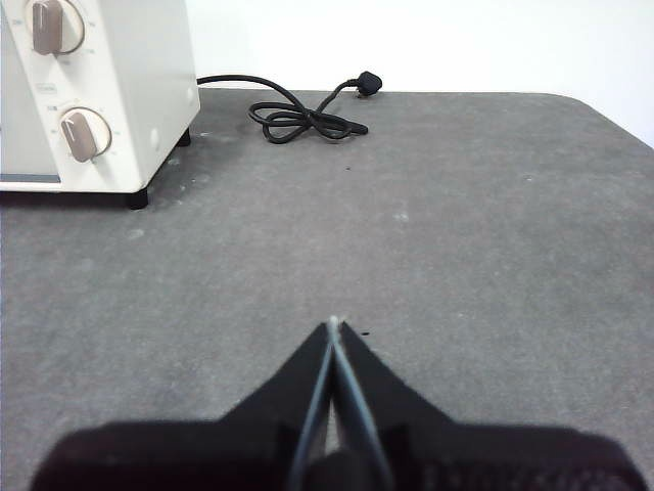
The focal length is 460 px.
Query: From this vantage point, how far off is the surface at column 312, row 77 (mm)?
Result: roughly 724 mm
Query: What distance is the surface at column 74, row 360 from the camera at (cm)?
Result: roughly 26.6 cm
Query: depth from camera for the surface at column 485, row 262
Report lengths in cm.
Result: roughly 36.0 cm
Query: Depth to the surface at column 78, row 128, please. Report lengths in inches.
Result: roughly 13.2 in
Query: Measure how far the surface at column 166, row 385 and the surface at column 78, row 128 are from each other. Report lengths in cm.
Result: roughly 20.3 cm
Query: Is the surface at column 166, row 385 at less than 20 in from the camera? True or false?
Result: true
